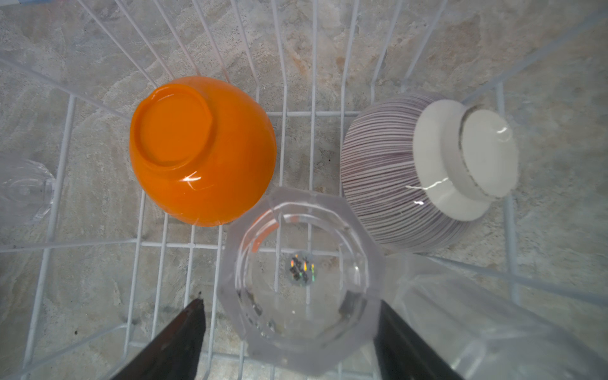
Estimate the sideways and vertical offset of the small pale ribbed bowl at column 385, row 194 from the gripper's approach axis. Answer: right: 0.060 metres, up: 0.028 metres
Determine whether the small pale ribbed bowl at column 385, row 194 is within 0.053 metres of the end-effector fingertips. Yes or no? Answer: no
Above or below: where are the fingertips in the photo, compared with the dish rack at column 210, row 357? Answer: above
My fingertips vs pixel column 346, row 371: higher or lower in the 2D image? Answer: higher
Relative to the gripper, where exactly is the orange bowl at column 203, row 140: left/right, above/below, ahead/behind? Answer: left: 0.051 metres, up: 0.053 metres, forward: 0.073 metres
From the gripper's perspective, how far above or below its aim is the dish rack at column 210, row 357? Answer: down: 0.126 metres
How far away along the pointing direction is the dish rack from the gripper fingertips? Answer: approximately 0.048 metres
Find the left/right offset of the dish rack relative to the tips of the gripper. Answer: left: 0.068 metres
